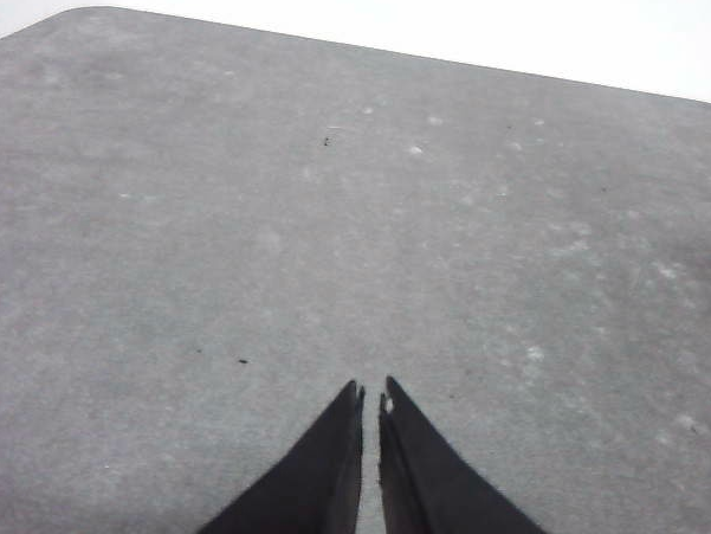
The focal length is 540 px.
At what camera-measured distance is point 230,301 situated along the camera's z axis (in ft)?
0.961

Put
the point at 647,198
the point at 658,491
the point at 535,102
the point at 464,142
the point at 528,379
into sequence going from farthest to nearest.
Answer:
1. the point at 535,102
2. the point at 464,142
3. the point at 647,198
4. the point at 528,379
5. the point at 658,491

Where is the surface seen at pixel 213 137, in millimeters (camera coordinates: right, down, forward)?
(-115, -104, 440)

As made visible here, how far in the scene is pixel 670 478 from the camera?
0.237 m

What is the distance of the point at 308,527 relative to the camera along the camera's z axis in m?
0.071

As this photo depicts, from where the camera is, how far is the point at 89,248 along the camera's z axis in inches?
12.36

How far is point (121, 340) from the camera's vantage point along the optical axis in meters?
0.263

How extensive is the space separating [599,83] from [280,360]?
622 millimetres

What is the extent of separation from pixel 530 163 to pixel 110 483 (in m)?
0.407

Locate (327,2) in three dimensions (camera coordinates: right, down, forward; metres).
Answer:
(-0.034, -0.322, 0.661)

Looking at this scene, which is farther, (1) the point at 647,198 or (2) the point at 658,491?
(1) the point at 647,198

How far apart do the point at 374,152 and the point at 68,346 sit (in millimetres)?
284

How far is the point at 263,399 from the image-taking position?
9.65 inches

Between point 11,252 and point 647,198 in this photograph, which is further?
point 647,198

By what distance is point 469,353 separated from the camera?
0.283 metres

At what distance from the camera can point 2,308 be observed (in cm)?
27.0

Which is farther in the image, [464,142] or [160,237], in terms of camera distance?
[464,142]

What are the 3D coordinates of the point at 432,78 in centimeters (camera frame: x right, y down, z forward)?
(9.0, -21.9, 62.6)

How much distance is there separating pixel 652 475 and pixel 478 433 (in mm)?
79

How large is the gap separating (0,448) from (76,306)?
0.082 metres

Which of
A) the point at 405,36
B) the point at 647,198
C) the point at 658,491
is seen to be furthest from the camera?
the point at 405,36

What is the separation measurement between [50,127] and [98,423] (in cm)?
28.7

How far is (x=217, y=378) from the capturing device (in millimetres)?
251
